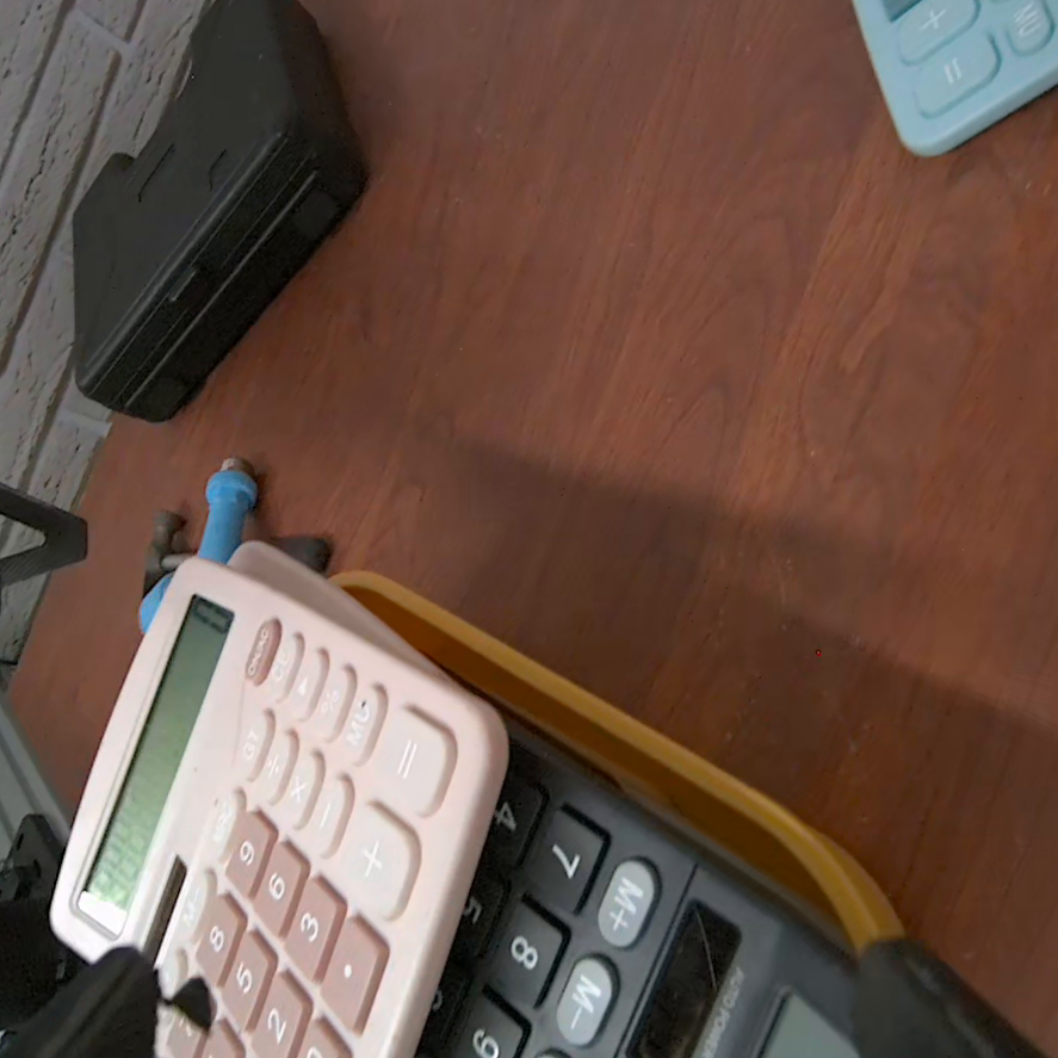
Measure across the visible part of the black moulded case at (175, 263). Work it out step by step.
Actual span ~ 25.4 cm
Edges: (88, 394), (323, 43)
Span in pixels = sqrt((323 - 88)**2 + (394 - 43)**2) = 422 px
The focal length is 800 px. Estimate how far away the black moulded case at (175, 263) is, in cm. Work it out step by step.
Distance = focal length * actual span / span in pixels = 800 * 25.4 / 422 = 48.2 cm
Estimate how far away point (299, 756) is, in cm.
20.5
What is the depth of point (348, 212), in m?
0.48
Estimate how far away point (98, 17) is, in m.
0.62
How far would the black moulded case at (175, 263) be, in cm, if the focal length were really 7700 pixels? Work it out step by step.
Distance = focal length * actual span / span in pixels = 7700 * 25.4 / 422 = 463.5 cm
